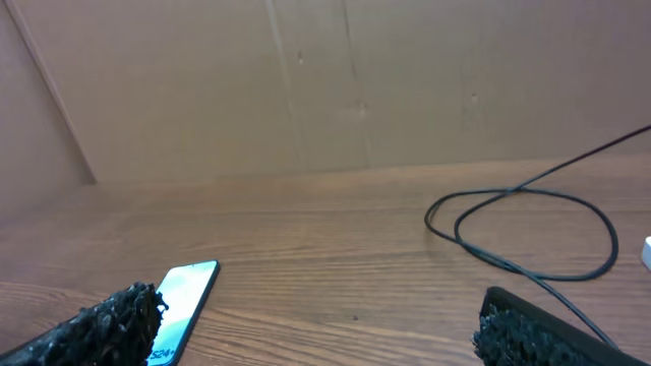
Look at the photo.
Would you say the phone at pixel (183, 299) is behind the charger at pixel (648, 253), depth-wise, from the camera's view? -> yes
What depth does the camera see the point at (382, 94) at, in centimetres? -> I'd estimate 59cm.
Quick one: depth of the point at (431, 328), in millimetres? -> The depth is 297mm.
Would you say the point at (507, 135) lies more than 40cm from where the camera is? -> yes
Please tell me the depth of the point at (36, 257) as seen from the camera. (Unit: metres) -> 0.61m or so.
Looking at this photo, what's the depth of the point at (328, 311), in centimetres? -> It's roughly 34cm from the lens.
